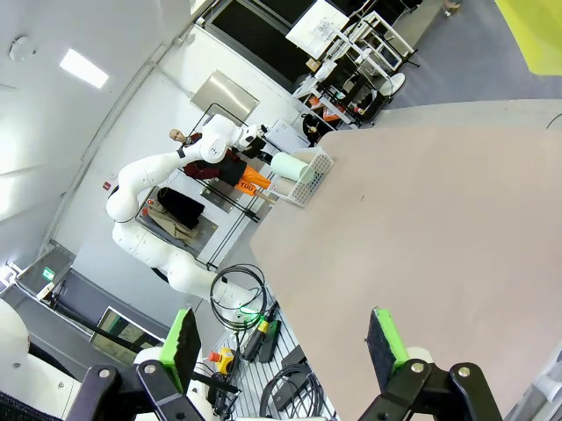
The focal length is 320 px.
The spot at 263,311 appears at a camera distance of 1.16 metres.
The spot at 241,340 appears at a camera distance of 1.13 metres.
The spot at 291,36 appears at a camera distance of 2.87 metres.
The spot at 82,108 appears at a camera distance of 2.83 metres.
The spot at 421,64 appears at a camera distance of 2.84 metres.
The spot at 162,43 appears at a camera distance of 3.55 metres.
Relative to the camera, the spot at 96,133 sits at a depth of 3.56 metres.
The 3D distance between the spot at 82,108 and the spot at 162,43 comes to 1.46 metres.
